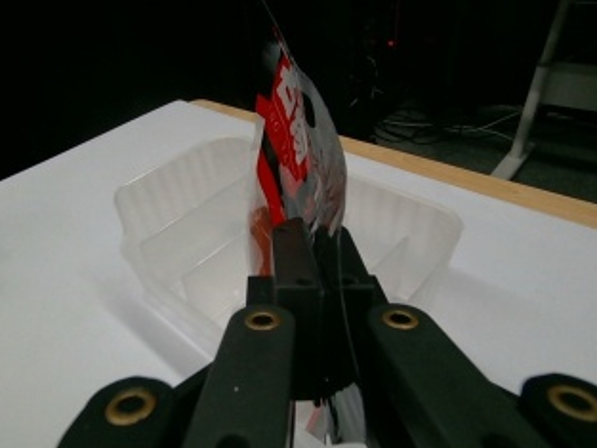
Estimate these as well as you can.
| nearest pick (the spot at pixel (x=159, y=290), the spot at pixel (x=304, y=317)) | the spot at pixel (x=304, y=317) |
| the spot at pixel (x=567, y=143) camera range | 174.2 cm |
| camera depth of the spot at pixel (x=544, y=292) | 34.1 cm |
